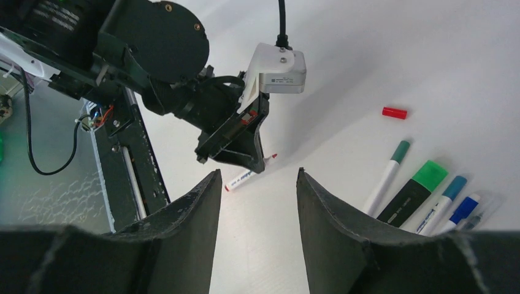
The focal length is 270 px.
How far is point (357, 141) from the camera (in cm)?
36.9
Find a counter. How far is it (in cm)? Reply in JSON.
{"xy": [368, 61], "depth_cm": 40.0}
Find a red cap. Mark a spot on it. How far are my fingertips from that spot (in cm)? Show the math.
Where the fingertips would meet: pixel (259, 177), depth ≈ 14.9 cm
Red cap: pixel (393, 113), depth ≈ 35.5 cm
Ahead = object depth - fingertip depth = 35.5 - 14.9 = 20.6 cm
Right of the fingertips ≈ 17.9 cm
Down from the fingertips ≈ -6.3 cm
Distance = sqrt(ahead^2 + right^2 + down^2) = sqrt(20.6^2 + 17.9^2 + (-6.3)^2) = 28.0 cm
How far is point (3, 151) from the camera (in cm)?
70.6
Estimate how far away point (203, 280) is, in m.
0.10
